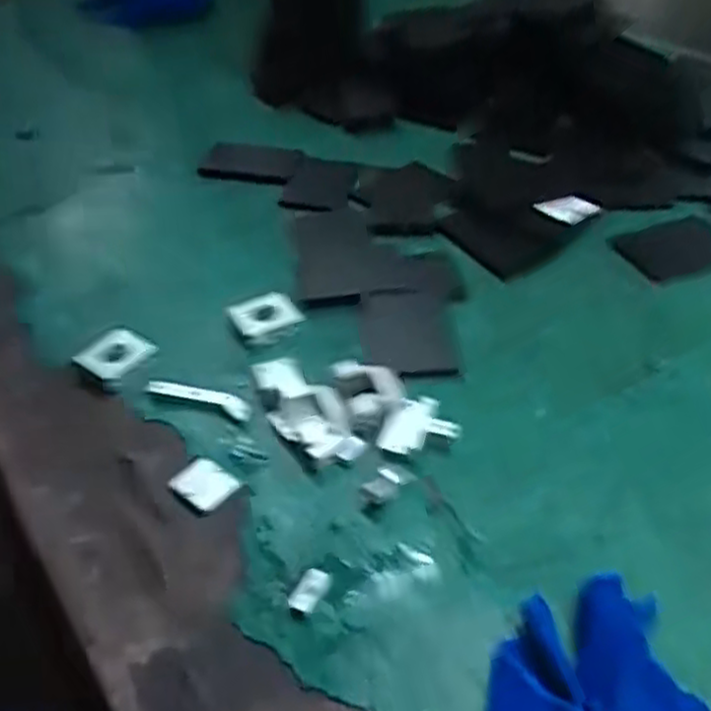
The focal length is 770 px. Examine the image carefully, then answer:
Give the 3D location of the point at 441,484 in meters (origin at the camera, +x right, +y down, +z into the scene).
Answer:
(0.073, 0.109, 0.651)

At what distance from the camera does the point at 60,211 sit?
38.33 inches

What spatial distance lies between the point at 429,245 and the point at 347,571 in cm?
43.8

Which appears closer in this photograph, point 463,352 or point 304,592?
point 304,592

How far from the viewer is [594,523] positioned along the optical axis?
619 millimetres

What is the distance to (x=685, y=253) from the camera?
84.8cm

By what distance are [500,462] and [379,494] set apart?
0.361ft

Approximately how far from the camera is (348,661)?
1.816 feet

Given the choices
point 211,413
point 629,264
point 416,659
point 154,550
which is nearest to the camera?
point 416,659

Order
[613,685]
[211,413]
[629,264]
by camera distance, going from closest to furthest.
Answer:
[613,685], [211,413], [629,264]

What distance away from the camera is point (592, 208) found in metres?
0.910

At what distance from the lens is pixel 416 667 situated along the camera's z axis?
54.5 centimetres

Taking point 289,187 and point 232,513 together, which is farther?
point 289,187

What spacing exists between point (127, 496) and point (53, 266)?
1.393ft

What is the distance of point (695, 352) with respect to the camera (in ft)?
2.495

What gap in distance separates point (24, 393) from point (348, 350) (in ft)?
1.061

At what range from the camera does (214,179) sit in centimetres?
104.4

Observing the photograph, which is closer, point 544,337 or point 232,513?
point 232,513

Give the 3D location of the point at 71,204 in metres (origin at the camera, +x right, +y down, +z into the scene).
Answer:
(-0.360, -0.191, 0.977)

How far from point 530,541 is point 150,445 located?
34.5 cm

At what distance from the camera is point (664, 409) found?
0.716 m

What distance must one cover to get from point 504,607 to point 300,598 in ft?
0.499

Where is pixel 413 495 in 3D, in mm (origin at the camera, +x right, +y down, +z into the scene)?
(49, 118, 645)
